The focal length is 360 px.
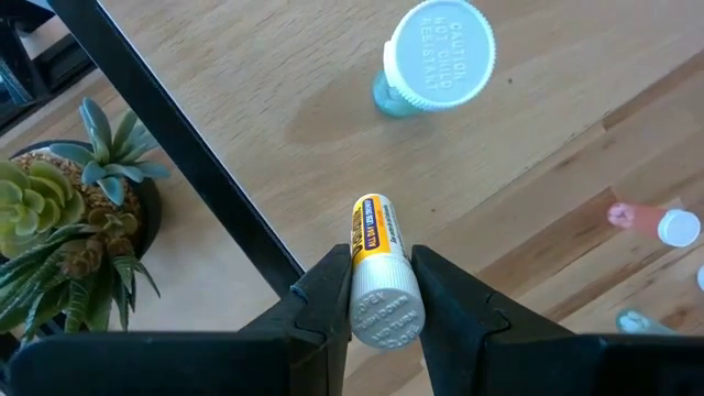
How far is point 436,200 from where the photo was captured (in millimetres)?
155

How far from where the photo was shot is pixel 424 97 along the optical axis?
8.7 cm

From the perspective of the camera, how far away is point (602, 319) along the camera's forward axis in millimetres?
332

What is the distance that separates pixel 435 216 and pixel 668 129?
0.290m

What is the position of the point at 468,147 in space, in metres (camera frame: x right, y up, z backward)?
(0.049, 0.023, -0.152)

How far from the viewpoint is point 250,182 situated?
5.93 inches

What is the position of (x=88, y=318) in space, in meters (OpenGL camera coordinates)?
(-0.161, -0.071, -0.213)

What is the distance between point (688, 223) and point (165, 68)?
0.346 meters

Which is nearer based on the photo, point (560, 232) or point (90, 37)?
point (90, 37)

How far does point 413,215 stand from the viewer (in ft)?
0.509

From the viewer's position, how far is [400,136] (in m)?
0.150

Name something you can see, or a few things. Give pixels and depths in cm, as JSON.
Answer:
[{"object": "small yellow-labelled bottle", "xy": [374, 238], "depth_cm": 10.6}, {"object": "teal bottle", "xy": [441, 55], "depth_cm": 8.6}]

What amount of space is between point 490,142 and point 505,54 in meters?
0.036

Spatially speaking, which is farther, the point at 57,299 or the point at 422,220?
the point at 57,299

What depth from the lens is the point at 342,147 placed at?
0.492ft

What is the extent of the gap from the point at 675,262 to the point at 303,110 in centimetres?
37.8

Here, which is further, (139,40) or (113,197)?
(113,197)

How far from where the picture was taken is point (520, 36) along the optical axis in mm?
145
